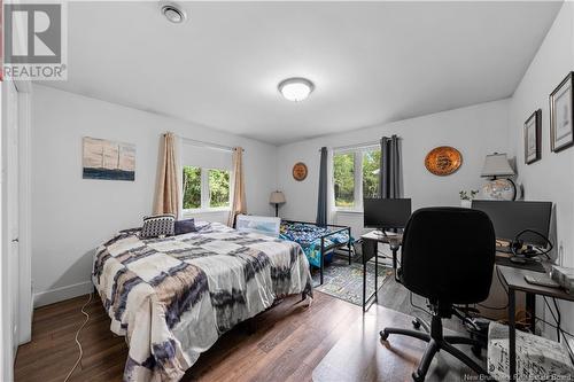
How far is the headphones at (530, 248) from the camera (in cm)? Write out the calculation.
Opposite edges: (510, 245), (553, 245)
Physical span ~ 31.5 cm
Span in pixels = 553 - 510 = 43 px
Focal length ~ 220 px
Distance = focal length * physical span / span in pixels = 220 * 31.5 / 43 = 161.2 cm
